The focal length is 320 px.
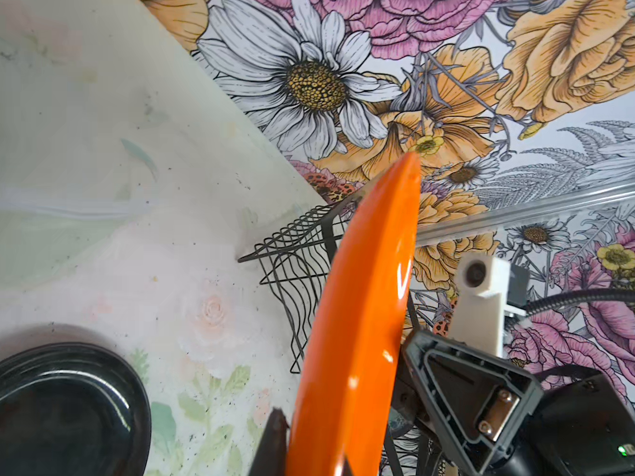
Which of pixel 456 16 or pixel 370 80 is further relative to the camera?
pixel 370 80

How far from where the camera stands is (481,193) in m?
0.80

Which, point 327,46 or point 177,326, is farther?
point 327,46

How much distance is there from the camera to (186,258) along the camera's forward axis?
376 millimetres

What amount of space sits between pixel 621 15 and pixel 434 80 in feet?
0.75

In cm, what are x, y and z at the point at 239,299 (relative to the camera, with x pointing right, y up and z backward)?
(-11.1, -7.9, -44.2)

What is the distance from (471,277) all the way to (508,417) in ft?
0.35

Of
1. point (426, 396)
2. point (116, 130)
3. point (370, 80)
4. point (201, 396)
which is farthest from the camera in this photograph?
point (370, 80)

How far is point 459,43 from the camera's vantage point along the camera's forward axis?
18.40 inches

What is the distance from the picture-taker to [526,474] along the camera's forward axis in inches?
9.55

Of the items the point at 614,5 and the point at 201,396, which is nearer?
the point at 201,396

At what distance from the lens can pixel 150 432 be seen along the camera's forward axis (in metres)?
0.27

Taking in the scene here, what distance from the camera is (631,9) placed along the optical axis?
442 mm

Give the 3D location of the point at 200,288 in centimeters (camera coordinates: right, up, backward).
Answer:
(-14.4, -5.7, -38.6)

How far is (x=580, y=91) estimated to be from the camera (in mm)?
550

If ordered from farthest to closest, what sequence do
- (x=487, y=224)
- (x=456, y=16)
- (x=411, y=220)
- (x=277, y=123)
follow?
(x=487, y=224)
(x=277, y=123)
(x=456, y=16)
(x=411, y=220)

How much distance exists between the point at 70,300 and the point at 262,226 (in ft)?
0.98

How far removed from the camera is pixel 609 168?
72.4cm

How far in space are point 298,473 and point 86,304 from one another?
0.28 meters

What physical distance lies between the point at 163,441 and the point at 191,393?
0.05m

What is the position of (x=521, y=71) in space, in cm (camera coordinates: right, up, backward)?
(30.8, 23.5, -51.2)

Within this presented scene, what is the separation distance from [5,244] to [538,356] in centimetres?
92.4

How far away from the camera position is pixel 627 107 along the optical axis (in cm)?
58.3
